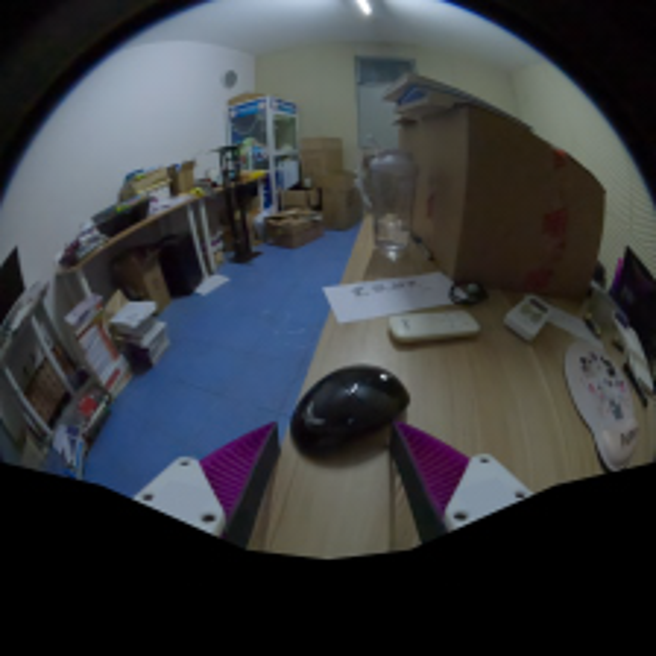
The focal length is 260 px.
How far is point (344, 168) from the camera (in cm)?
301.4
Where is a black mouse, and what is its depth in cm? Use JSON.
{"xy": [347, 405], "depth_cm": 18.8}
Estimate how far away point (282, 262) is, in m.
2.281
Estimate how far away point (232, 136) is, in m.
2.448
